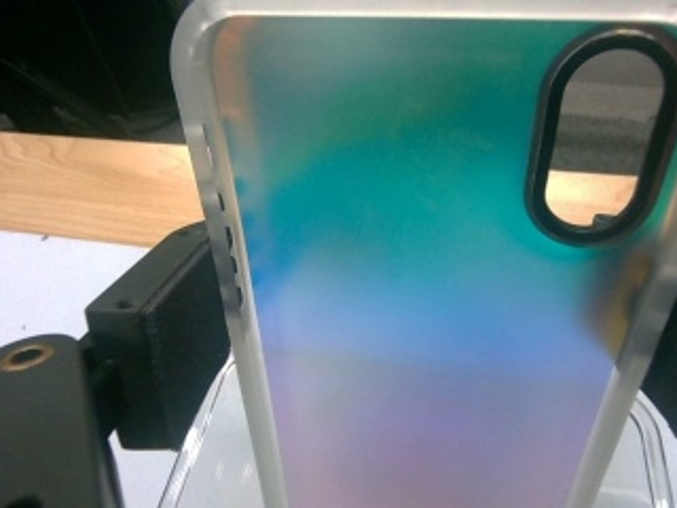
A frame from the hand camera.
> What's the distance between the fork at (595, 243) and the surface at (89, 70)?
I don't see the fork anywhere in the frame.
